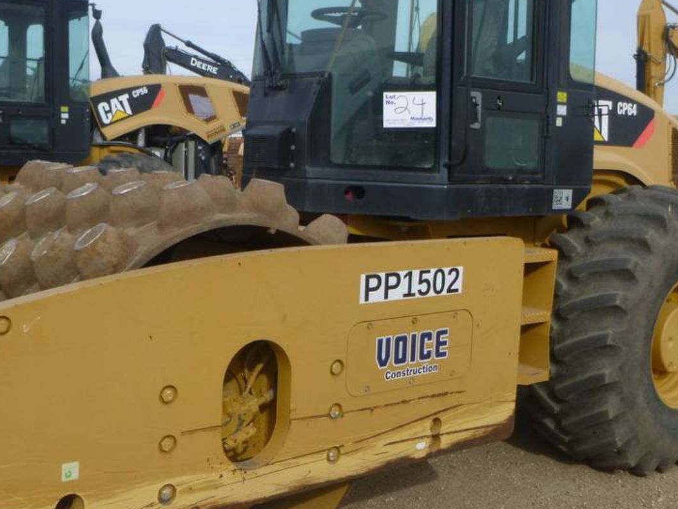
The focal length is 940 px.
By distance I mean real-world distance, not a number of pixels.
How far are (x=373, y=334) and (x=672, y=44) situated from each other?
15.8ft

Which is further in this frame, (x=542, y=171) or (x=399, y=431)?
(x=542, y=171)

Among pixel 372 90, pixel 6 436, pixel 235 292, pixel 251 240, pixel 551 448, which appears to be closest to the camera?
pixel 6 436

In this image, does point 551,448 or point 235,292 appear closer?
point 235,292

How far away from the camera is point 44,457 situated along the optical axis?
2068 mm

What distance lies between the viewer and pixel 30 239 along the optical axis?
8.69 ft

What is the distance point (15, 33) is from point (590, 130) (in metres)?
6.84

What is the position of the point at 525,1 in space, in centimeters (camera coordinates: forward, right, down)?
(383, 74, -101)

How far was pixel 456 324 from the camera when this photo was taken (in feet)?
10.0

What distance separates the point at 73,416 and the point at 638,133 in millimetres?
3670

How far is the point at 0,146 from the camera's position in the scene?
30.4 ft

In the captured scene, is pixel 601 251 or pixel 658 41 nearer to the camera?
pixel 601 251

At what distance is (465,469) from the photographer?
421cm

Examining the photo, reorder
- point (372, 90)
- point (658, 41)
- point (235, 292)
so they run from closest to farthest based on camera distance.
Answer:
point (235, 292)
point (372, 90)
point (658, 41)

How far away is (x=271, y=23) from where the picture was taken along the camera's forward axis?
13.3ft

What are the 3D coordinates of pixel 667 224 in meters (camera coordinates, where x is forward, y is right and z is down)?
(4.01, 1.36, -0.13)

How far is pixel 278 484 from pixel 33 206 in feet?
3.48

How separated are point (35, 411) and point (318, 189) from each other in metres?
1.90

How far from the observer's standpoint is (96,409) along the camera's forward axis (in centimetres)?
215

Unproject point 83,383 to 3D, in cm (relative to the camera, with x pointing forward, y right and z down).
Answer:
(212, -59, 30)

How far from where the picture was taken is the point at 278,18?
13.2 ft

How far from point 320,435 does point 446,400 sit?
0.55 meters

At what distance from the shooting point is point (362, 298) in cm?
275
